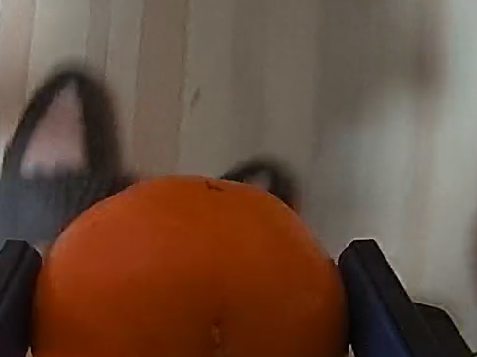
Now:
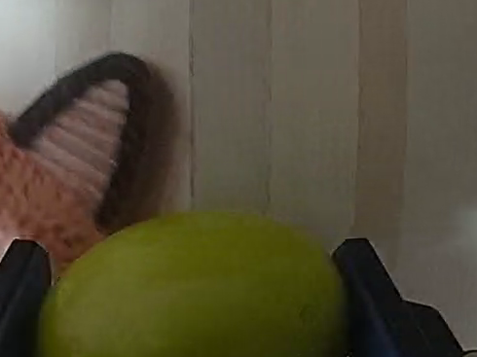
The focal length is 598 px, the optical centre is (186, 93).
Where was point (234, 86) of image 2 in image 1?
[334, 182]
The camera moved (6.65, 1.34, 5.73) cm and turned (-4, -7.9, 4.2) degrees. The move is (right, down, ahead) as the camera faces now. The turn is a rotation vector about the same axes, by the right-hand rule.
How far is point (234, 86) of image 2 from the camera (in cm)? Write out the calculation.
Same point in image 1: (334, 182)
Lens distortion: small
Corrected for the turn = (334, 182) rotated by (4, 7.9, -4.2) degrees = (429, 128)
Parallax in x = 429 − 234 = 195 px
Pixels from centre = 429 − 186 = 243 px
Depth = (focal length × move right − pixels from centre × move ahead) / parallax = (598 × 6.65 − 243 × 5.73) / 195 = (3976.7 − 1392.39) / 195 = 2584.31 / 195 = 13.3 cm
